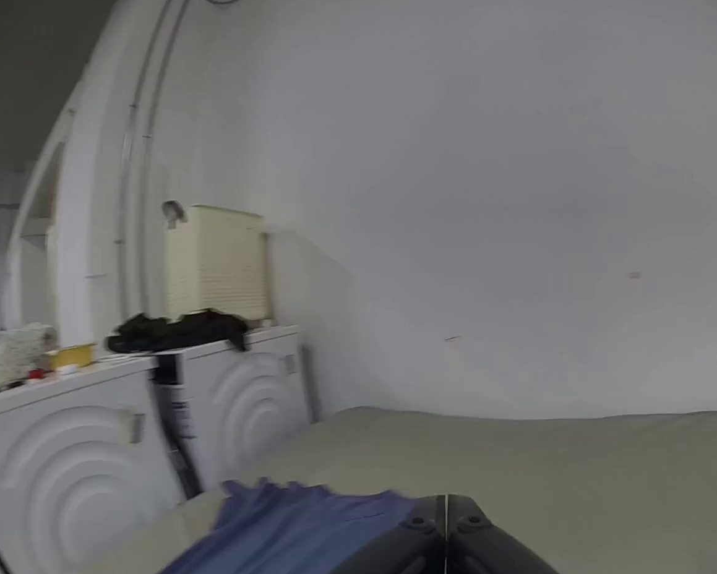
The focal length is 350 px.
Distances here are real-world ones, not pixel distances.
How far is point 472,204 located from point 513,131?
0.312 meters

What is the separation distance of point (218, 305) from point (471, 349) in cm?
95.5

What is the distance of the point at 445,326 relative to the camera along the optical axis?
1218mm

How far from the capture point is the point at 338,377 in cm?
145.4

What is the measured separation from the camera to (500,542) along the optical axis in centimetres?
6.6

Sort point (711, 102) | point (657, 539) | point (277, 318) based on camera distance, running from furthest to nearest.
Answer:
point (277, 318) → point (711, 102) → point (657, 539)

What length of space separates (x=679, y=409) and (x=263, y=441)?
57.10 inches

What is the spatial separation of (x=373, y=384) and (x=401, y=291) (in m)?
0.389

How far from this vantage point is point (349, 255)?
142.0 centimetres

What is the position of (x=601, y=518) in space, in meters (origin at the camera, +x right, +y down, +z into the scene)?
(0.401, 0.391, 0.401)

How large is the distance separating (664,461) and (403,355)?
3.140 ft

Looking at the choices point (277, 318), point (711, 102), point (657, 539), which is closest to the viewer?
point (657, 539)

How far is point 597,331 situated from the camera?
947 mm

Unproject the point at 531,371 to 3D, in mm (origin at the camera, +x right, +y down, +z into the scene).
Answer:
(580, 278, 1055)

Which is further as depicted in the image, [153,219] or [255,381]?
[153,219]

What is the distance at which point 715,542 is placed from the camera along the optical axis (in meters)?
0.223

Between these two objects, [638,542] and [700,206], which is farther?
[700,206]

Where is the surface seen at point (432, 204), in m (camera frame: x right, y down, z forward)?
(0.257, -0.306, 1.248)

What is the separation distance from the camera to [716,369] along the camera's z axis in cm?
71.3

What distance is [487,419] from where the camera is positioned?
993 millimetres

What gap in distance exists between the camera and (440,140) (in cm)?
123.5

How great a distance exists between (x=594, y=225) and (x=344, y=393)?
3.812 ft

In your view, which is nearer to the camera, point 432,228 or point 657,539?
point 657,539
